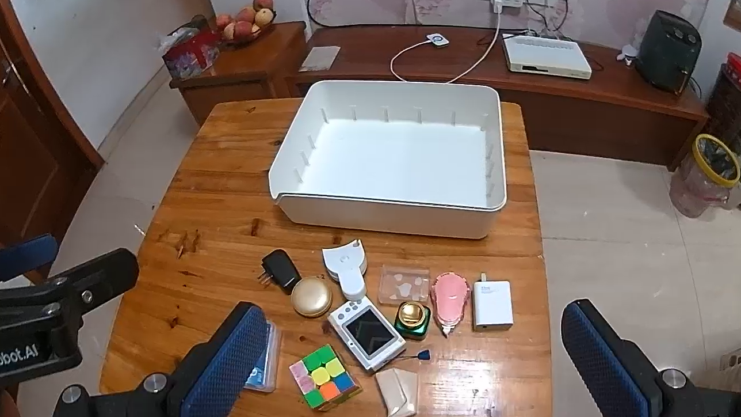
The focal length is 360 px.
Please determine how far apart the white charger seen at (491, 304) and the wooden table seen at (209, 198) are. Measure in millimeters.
~470 millimeters
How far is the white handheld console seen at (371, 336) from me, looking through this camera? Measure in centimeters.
~37.3 centimeters
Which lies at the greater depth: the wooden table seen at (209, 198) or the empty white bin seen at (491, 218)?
the wooden table
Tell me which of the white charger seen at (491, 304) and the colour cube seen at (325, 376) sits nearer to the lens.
the colour cube
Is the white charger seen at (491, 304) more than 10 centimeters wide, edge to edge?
no
